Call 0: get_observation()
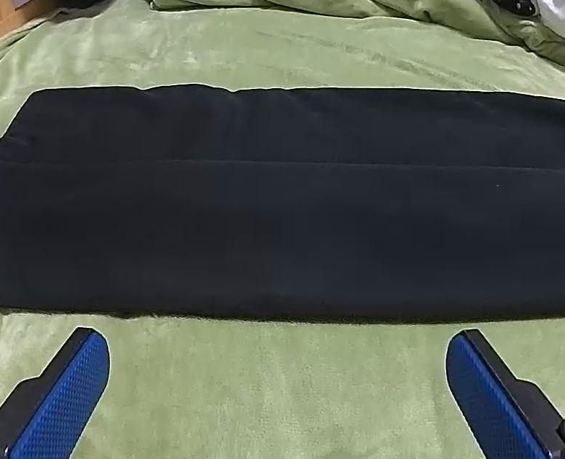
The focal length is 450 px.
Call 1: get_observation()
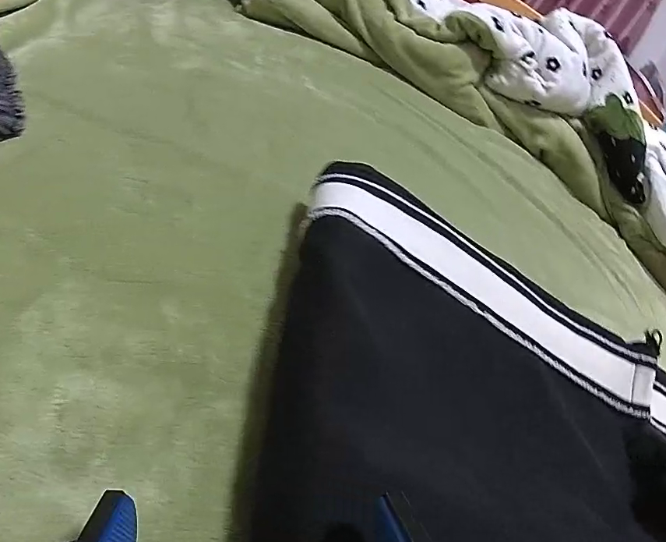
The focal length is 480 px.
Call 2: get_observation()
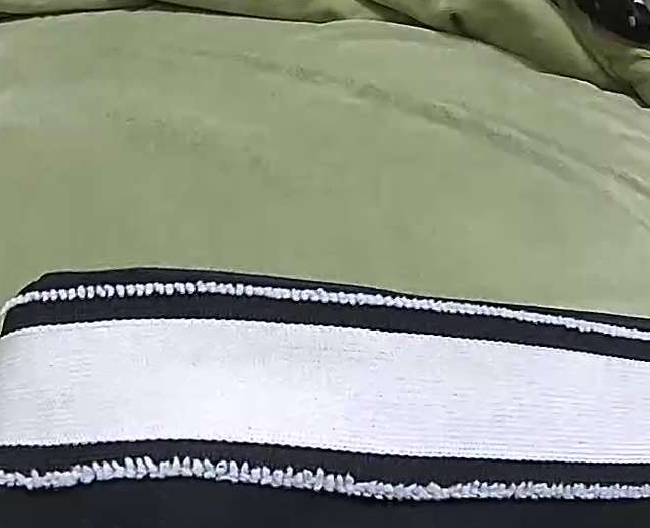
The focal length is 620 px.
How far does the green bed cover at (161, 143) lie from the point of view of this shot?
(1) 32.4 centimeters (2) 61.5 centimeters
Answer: (1)
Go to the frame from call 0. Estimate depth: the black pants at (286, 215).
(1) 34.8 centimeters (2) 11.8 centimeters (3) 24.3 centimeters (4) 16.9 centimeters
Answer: (1)
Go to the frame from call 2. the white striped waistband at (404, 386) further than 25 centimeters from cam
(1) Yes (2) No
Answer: (2)
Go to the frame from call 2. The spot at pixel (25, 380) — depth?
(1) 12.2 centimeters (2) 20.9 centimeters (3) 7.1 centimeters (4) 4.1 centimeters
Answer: (1)
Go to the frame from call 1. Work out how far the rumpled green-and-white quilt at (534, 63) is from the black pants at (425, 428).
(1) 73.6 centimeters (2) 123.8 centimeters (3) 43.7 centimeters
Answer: (1)
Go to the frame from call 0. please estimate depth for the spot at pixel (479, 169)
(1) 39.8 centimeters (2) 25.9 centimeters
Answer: (1)
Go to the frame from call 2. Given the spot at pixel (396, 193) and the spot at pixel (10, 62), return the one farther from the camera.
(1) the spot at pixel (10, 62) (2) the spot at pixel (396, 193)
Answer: (1)
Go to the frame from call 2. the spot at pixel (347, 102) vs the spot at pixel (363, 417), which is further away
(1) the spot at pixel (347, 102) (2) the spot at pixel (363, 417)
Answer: (1)
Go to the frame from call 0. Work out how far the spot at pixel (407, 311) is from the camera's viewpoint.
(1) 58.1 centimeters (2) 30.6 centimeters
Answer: (2)
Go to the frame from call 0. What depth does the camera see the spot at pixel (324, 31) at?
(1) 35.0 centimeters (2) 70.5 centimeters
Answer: (2)
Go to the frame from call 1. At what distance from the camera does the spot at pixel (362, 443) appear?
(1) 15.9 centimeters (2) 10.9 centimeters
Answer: (1)
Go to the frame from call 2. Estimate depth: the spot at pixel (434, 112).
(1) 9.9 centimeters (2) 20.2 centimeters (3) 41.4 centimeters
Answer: (3)
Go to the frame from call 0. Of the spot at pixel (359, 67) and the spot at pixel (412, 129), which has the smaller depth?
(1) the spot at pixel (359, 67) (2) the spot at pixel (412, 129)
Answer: (2)
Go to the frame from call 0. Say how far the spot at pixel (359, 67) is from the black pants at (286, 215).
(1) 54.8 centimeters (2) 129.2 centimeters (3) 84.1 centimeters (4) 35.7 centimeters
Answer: (4)
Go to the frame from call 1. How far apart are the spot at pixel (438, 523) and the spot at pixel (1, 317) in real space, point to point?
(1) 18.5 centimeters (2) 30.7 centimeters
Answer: (1)
